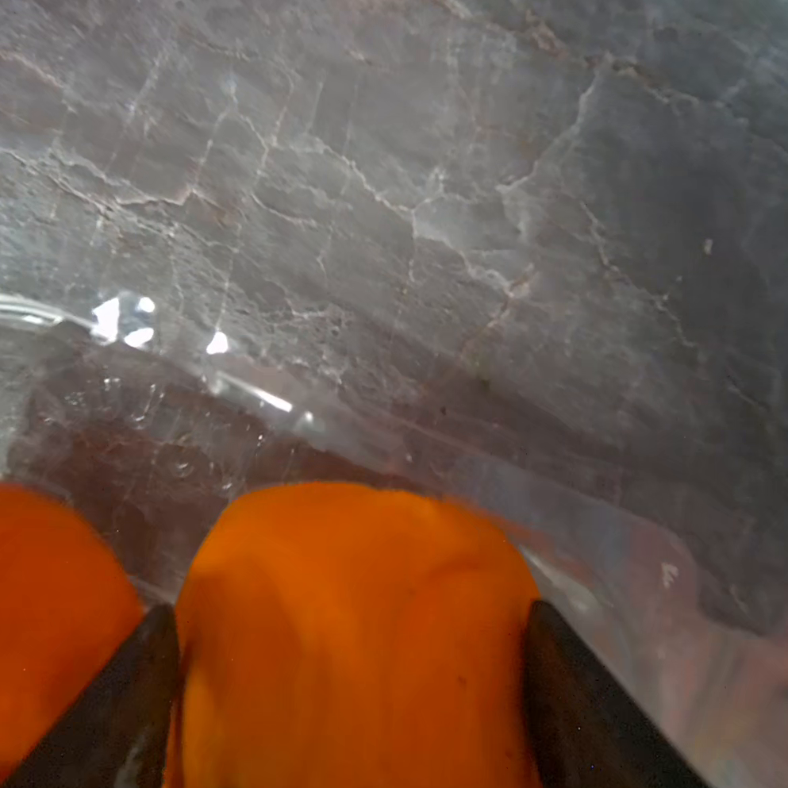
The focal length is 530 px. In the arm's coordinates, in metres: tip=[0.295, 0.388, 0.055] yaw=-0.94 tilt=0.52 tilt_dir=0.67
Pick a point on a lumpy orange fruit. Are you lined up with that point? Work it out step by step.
Lumpy orange fruit: at (376, 603)
Going straight down, the gripper lands at: (346, 643)
Error right in the picture ≈ 0.005 m
Error up in the picture ≈ 0.012 m
Picture right, in the arm's axes = (cos(yaw), sin(yaw)) = (cos(-0.94), sin(-0.94)) = (0.590, -0.808)
Picture up, in the arm's axes = (-sin(yaw), cos(yaw)) = (0.808, 0.590)
Move = error right × picture right + error up × picture up = 0.005 × (0.590, -0.808) + 0.012 × (0.808, 0.590) = (0.013, 0.003) m
New position = tip + move = (0.295, 0.388) + (0.013, 0.003) = (0.308, 0.391) m
Distance to move = √(0.013² + 0.003²) = 0.013 m
Lined up (within 0.02 m)? 0.013 < 0.02, so yes
